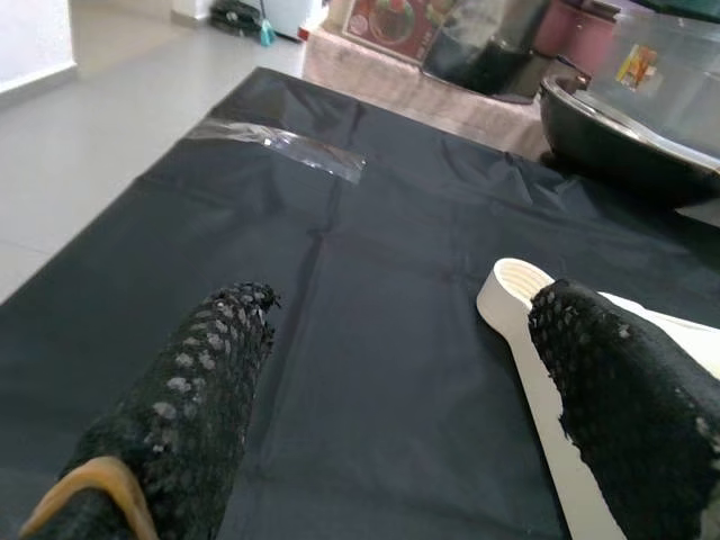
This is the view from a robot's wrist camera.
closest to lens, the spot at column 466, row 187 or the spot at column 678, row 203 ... The spot at column 466, row 187.
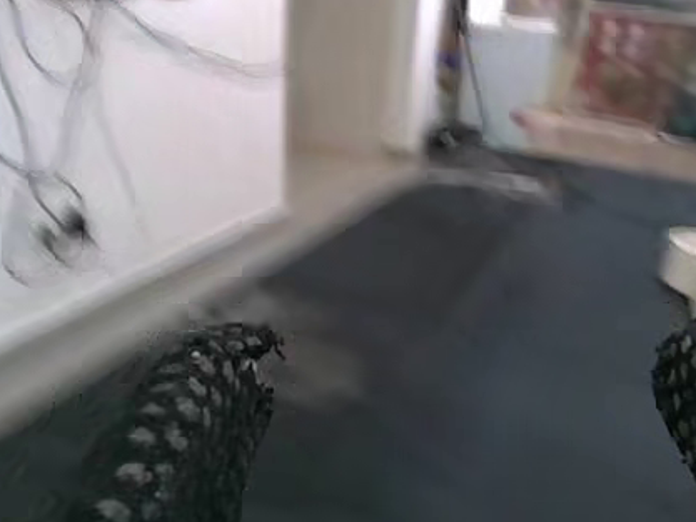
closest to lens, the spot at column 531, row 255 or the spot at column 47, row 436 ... The spot at column 47, row 436.
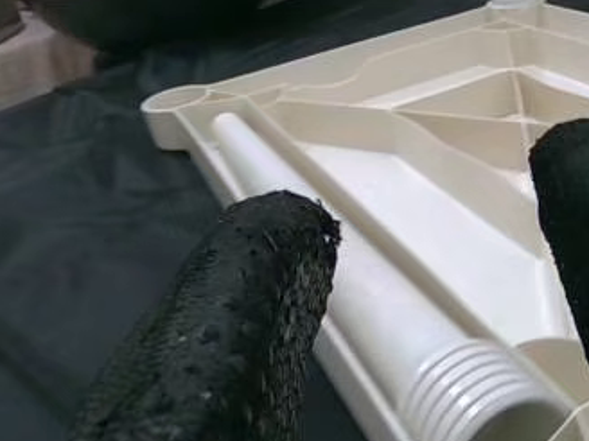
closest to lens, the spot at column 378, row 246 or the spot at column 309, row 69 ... The spot at column 378, row 246.
